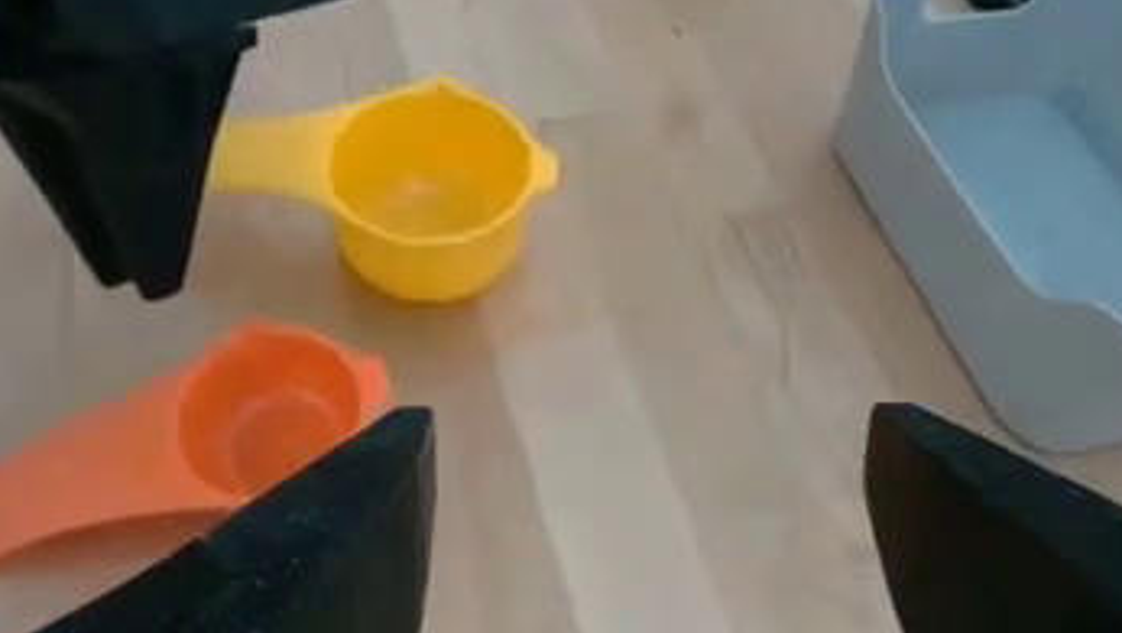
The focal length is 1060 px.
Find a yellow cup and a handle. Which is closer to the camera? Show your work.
Yellow cup: at (416, 160), depth ≈ 41.0 cm
Handle: at (270, 157), depth ≈ 37.0 cm
Compare the depths: 37.0 < 41.0
Answer: handle
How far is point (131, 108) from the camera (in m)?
0.249
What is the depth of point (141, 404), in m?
0.323
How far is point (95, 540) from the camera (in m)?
0.319
